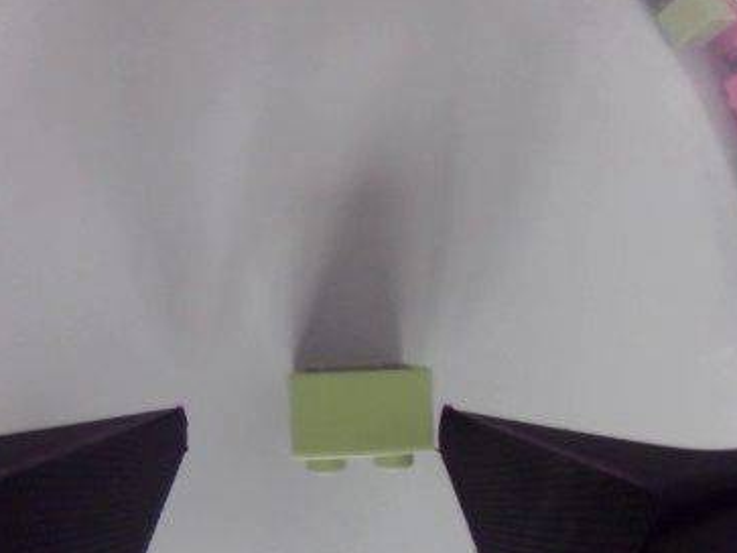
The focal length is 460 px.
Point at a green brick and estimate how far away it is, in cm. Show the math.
Location: (362, 411)
Edge pixels: (291, 422), (431, 417)
Apparent span = sqrt((431 - 291)**2 + (422 - 417)**2) = 140 px
True span ~ 3.1 cm
Depth = focal length * true span / apparent span = 460 * 3.1 / 140 = 10.2 cm
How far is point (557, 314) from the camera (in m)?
0.133
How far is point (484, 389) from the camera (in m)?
0.130
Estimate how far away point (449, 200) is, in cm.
13.6
